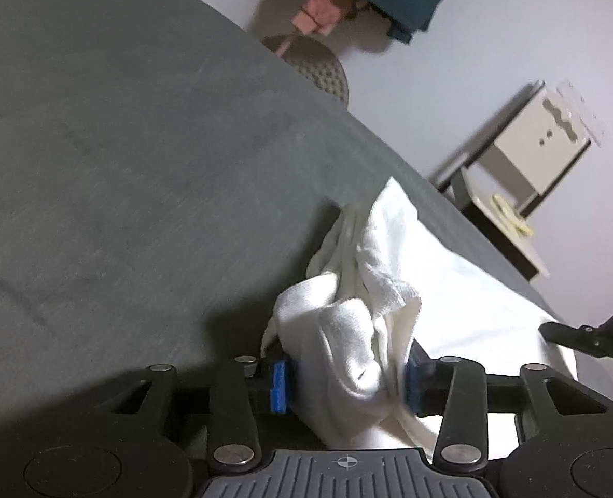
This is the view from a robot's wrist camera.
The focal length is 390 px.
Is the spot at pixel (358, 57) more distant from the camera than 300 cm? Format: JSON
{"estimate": false}
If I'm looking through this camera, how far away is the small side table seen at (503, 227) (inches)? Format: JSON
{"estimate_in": 50.5}
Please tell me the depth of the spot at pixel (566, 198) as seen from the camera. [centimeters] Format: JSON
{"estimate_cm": 149.4}
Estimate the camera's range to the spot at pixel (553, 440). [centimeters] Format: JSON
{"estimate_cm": 5.5}
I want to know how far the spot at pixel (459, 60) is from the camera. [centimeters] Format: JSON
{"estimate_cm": 137.6}
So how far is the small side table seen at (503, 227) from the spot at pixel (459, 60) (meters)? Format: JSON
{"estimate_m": 0.718}
